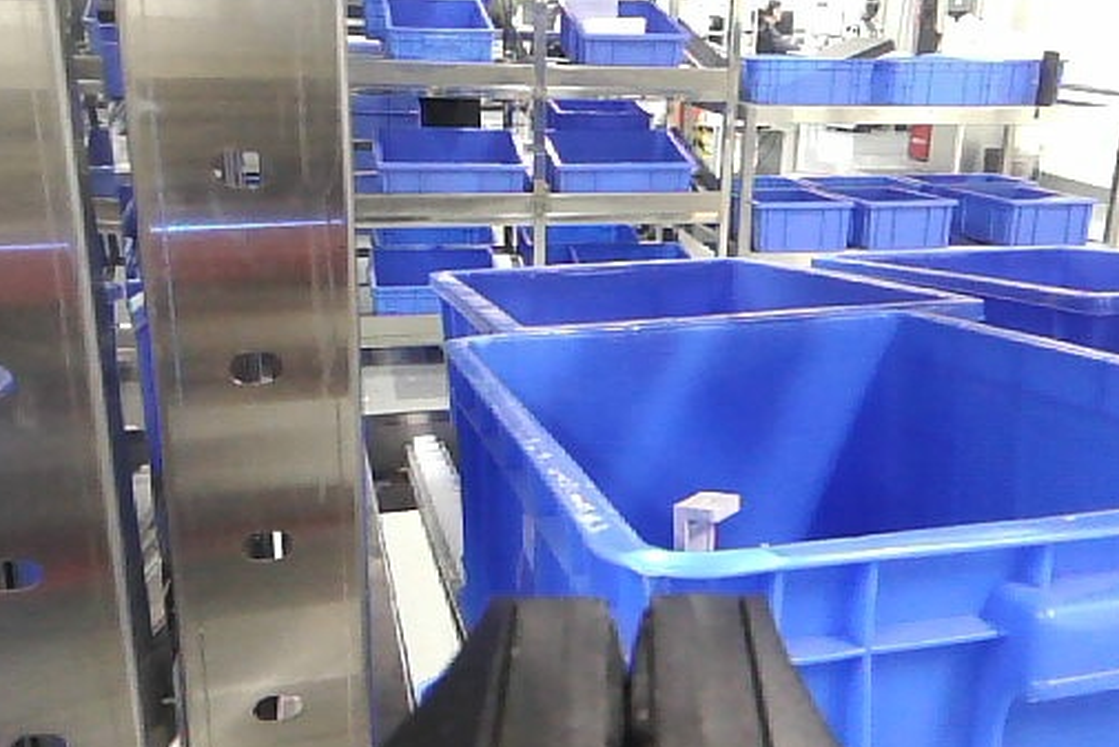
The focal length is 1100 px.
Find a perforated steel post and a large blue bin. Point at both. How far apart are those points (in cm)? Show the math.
Perforated steel post: at (233, 318), depth ≈ 26.3 cm
Large blue bin: at (989, 539), depth ≈ 29.3 cm
Gap across the image ≈ 19.9 cm
Depth gap = 29.3 - 26.3 = 3.0 cm
Total distance = √(gap across the image² + depth gap²) = √(19.9² + 3.0²) = 20.1 cm
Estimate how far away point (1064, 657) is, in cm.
29.2
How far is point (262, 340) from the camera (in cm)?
26.6
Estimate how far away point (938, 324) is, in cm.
68.0
